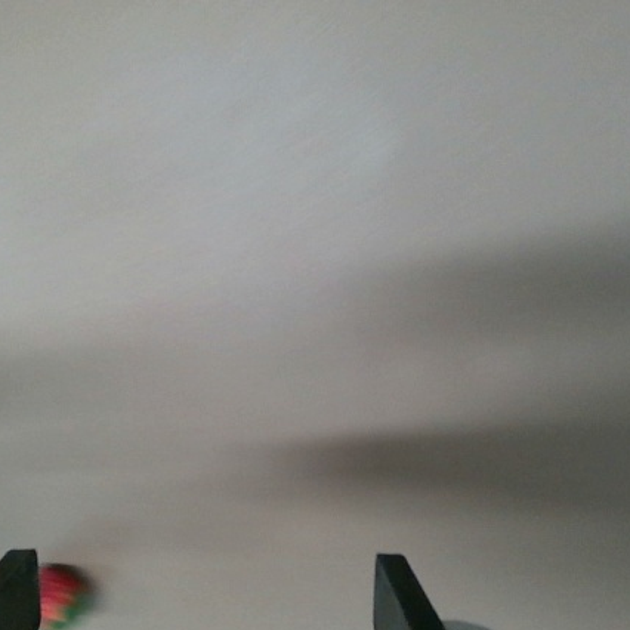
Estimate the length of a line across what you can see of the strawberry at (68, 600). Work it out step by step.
Actual span ≈ 3.6 cm
Edge pixels: (68, 565), (68, 627)
Span in pixels = 627 - 565 = 62 px
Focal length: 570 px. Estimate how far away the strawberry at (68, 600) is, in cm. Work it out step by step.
Distance = focal length * actual span / span in pixels = 570 * 3.6 / 62 = 33.1 cm
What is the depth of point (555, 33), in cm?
19.9
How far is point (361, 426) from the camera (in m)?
0.255
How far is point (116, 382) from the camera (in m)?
0.288
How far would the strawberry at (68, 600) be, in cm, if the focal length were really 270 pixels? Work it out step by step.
Distance = focal length * actual span / span in pixels = 270 * 3.6 / 62 = 15.7 cm
